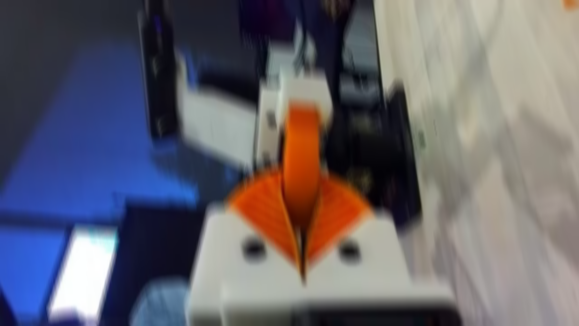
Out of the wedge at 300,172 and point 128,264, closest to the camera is the wedge at 300,172.
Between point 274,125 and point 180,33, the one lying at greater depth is point 180,33.
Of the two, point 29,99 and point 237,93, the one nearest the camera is point 237,93.
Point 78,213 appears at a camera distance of 212.0 centimetres.
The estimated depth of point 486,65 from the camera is 29.6 centimetres.
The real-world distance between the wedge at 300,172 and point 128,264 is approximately 179.2 centimetres.
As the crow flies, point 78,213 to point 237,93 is 225.6 centimetres.
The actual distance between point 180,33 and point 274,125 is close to 266.4 centimetres.
